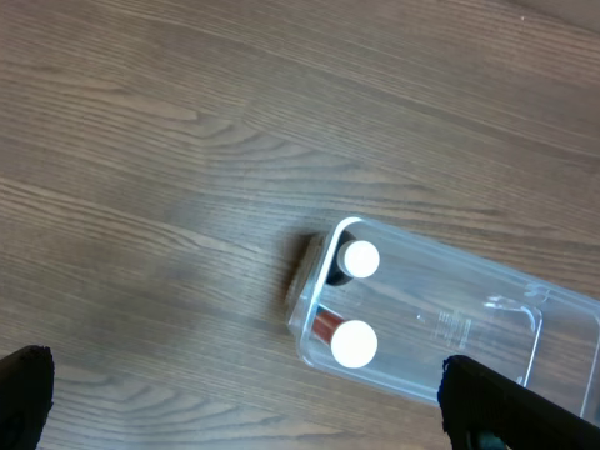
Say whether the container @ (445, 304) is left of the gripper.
no
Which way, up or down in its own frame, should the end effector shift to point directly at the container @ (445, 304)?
down
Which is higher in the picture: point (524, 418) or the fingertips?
the fingertips
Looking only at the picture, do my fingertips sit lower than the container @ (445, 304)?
yes
